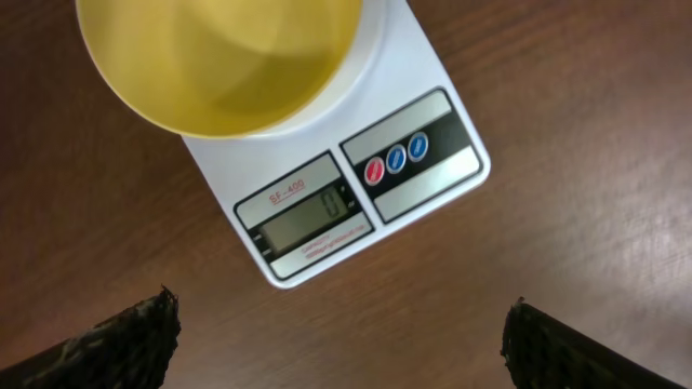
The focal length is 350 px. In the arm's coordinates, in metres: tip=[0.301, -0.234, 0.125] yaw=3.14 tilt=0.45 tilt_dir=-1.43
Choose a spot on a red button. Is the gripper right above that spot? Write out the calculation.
Red button: pixel (375, 163)
Spot straight below the gripper: (358, 248)
Offset right in the image: about 0.010 m
Offset up in the image: about 0.051 m
Image right, in the arm's axes = (cos(yaw), sin(yaw)) = (cos(3.14), sin(3.14)) = (-1.000, 0.002)
Image up, in the arm's axes = (-sin(yaw), cos(yaw)) = (-0.002, -1.000)
Move = offset right * image right + offset up * image up = 0.010 * (-1.000, 0.002) + 0.051 * (-0.002, -1.000) = (-0.010, -0.051) m
Target = tip + move = (0.301, -0.234) + (-0.010, -0.051) = (0.291, -0.285) m
Distance to move = sqrt((-0.010)^2 + (-0.051)^2) = 0.052 m
Lined up (within 0.02 m)? 0.052 >= 0.02, so no
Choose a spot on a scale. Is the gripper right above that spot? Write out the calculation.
Scale: pixel (322, 185)
Spot straight below the gripper: (358, 248)
Offset right in the image: about -0.021 m
Offset up in the image: about 0.038 m
Image right, in the arm's axes = (cos(yaw), sin(yaw)) = (cos(3.14), sin(3.14)) = (-1.000, 0.002)
Image up, in the arm's axes = (-sin(yaw), cos(yaw)) = (-0.002, -1.000)
Move = offset right * image right + offset up * image up = -0.021 * (-1.000, 0.002) + 0.038 * (-0.002, -1.000) = (0.021, -0.038) m
Target = tip + move = (0.301, -0.234) + (0.021, -0.038) = (0.322, -0.272) m
Distance to move = sqrt(0.021^2 + (-0.038)^2) = 0.043 m
Lined up (within 0.02 m)? 0.043 >= 0.02, so no
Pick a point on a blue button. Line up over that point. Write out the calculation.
Blue button: pixel (418, 139)
Spot straight below the gripper: (358, 248)
Offset right in the image: about 0.035 m
Offset up in the image: about 0.065 m
Image right, in the arm's axes = (cos(yaw), sin(yaw)) = (cos(3.14), sin(3.14)) = (-1.000, 0.002)
Image up, in the arm's axes = (-sin(yaw), cos(yaw)) = (-0.002, -1.000)
Move = offset right * image right + offset up * image up = 0.035 * (-1.000, 0.002) + 0.065 * (-0.002, -1.000) = (-0.035, -0.065) m
Target = tip + move = (0.301, -0.234) + (-0.035, -0.065) = (0.266, -0.299) m
Distance to move = sqrt((-0.035)^2 + (-0.065)^2) = 0.074 m
Lined up already (within 0.02 m)? 0.074 >= 0.02, so no
